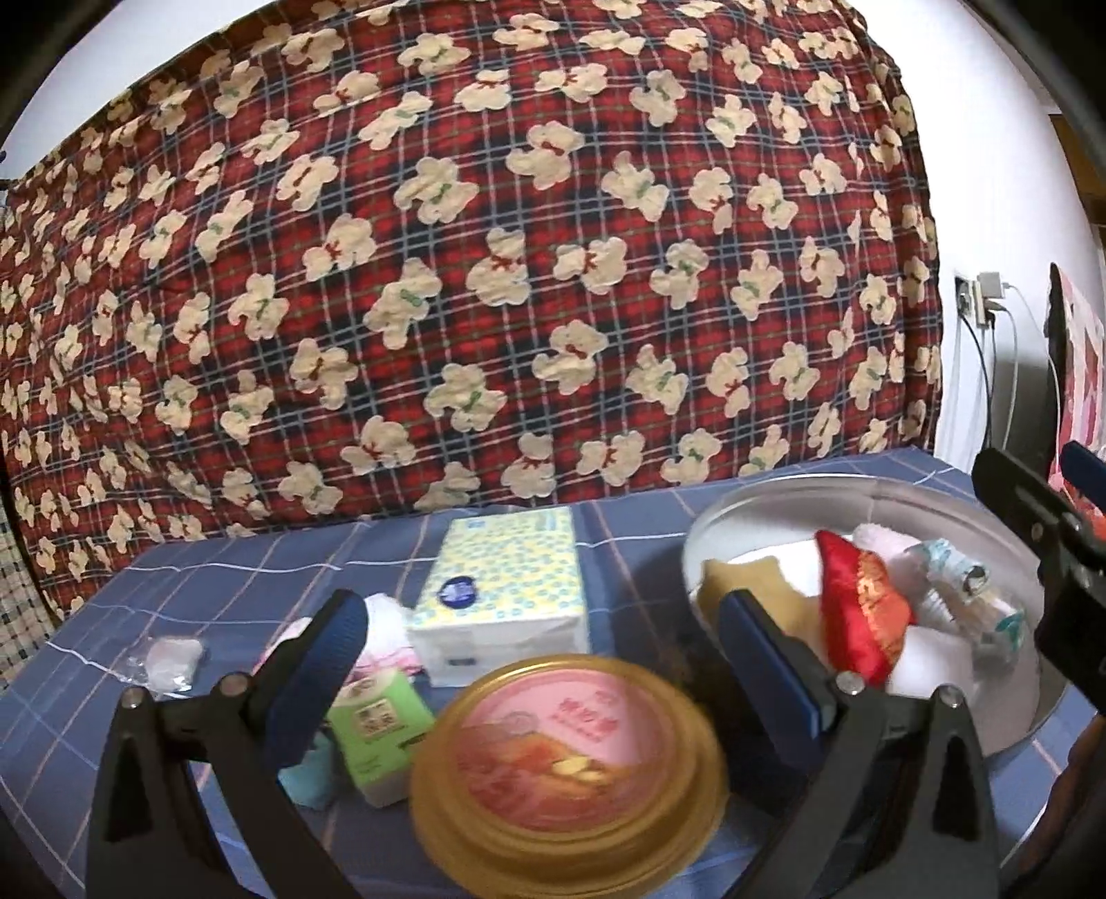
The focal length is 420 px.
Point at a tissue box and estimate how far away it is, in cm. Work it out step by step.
Position in the image: (501, 597)
Opposite edges: (414, 610), (581, 582)
Apparent size = √((581 - 414)² + (610 - 582)²) = 169 px
Physical size ≈ 9.3 cm
Depth = focal length · physical size / apparent size = 420 · 9.3 / 169 = 23.1 cm
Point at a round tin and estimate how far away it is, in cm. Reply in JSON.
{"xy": [570, 775], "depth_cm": 11.2}
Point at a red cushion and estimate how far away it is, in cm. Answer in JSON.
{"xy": [865, 616], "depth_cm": 13.5}
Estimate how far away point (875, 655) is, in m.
0.124
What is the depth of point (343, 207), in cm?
31.4
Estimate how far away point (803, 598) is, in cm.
15.9
